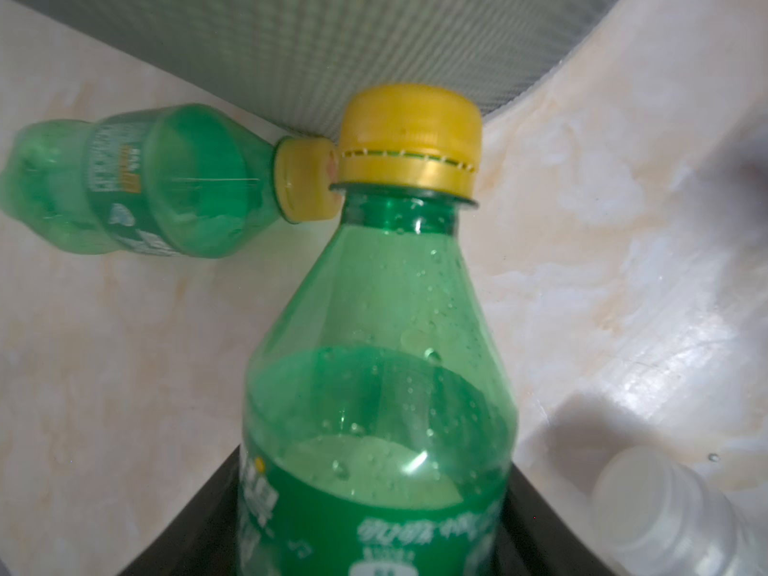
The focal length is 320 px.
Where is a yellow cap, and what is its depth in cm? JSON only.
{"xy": [412, 126], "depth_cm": 6.0}
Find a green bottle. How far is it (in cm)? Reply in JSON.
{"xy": [165, 183], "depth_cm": 11.8}
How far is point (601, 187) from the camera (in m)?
0.13
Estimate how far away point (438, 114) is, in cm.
6.1
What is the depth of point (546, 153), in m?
0.14
